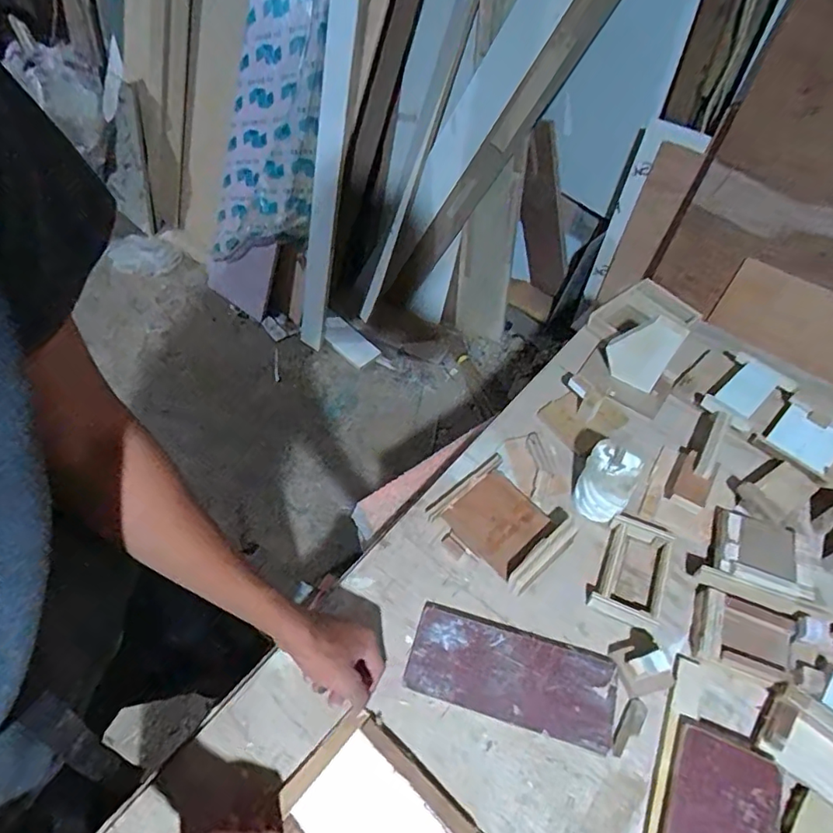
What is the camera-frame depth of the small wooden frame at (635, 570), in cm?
66.0
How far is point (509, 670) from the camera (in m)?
0.591
